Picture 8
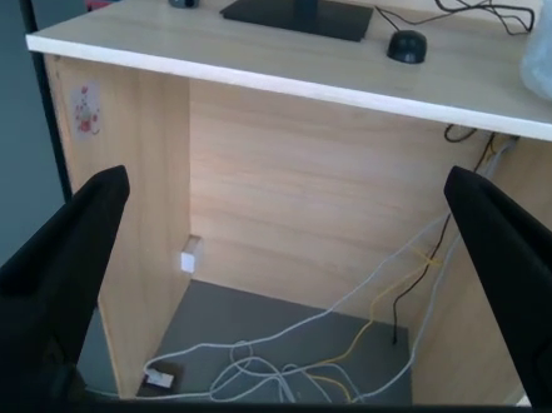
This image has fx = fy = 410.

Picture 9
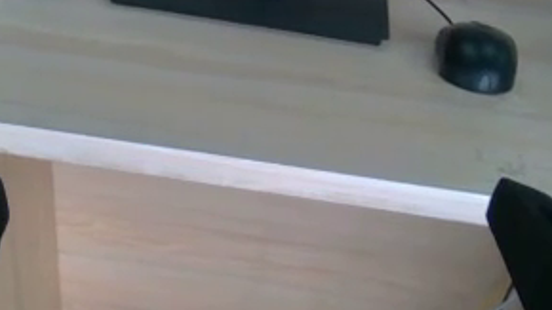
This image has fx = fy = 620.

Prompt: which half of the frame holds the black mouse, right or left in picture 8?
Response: right

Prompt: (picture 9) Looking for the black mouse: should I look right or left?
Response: right

